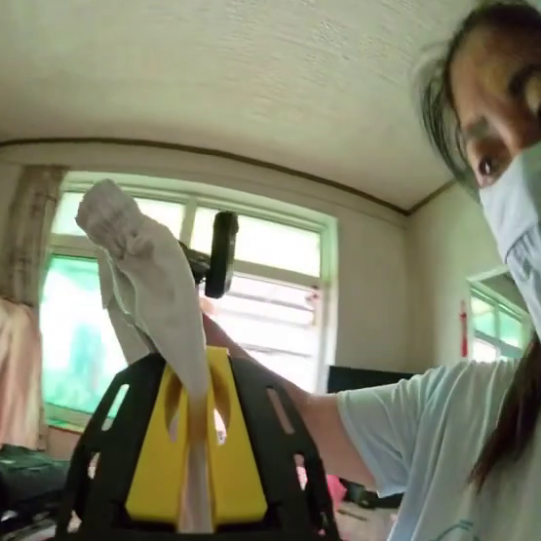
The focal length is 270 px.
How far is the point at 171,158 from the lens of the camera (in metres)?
1.96

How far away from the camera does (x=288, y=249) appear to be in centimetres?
215.8

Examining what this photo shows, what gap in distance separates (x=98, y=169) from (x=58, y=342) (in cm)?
130.0

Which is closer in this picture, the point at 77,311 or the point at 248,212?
the point at 77,311

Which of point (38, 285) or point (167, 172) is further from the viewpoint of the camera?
point (167, 172)

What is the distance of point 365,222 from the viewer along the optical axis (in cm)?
233.7

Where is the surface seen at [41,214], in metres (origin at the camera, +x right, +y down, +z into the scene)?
(-1.512, -0.501, 1.485)

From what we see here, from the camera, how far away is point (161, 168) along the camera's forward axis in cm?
190.6

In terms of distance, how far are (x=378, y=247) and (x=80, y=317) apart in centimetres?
232.9

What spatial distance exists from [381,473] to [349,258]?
6.482 feet

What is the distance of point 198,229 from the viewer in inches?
76.99

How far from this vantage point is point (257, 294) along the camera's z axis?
1956mm

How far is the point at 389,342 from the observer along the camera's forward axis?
80.34 inches

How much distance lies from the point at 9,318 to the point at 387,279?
8.630 feet

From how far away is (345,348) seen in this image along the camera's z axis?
74.39 inches

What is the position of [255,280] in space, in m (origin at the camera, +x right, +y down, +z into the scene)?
(-0.102, 0.066, 1.976)

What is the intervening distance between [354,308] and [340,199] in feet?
2.97

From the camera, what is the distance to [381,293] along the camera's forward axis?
2157 mm

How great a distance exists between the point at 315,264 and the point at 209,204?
2.999ft

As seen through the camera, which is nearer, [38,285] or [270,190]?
[38,285]

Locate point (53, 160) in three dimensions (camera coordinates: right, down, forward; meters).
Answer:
(-1.561, -0.987, 1.660)
